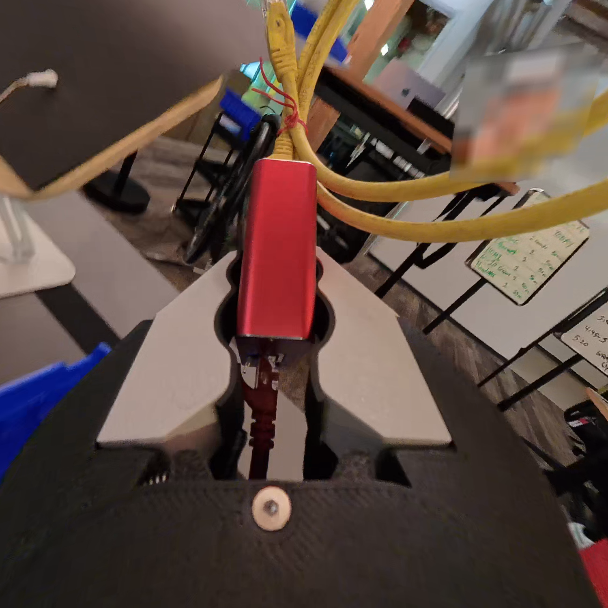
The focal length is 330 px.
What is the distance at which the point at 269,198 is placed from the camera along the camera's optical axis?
0.344 feet

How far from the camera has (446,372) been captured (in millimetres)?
82

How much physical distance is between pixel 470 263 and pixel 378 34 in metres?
1.91

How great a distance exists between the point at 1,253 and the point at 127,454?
0.46 meters

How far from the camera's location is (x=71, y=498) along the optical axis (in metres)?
0.05

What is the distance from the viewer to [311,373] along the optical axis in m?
0.08

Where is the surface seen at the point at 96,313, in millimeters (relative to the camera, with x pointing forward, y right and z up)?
(396, -267, -11)

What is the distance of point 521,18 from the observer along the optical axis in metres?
2.74

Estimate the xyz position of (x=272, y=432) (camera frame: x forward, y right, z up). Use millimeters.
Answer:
(107, -11, -41)

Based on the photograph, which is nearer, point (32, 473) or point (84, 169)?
point (32, 473)

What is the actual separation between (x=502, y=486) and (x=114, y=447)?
7.0cm

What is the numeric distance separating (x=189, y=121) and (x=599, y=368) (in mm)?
3764

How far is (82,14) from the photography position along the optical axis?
0.982 ft

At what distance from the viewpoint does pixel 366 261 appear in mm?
4242

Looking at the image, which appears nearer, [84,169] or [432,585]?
[432,585]

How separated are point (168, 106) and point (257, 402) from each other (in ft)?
0.95

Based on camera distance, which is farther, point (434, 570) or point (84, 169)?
point (84, 169)

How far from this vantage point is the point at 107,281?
0.44m

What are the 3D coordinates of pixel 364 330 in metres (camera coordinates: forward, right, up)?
(0.092, 0.016, -0.007)

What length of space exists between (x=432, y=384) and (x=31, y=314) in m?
0.43

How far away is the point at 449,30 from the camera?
9.962 feet
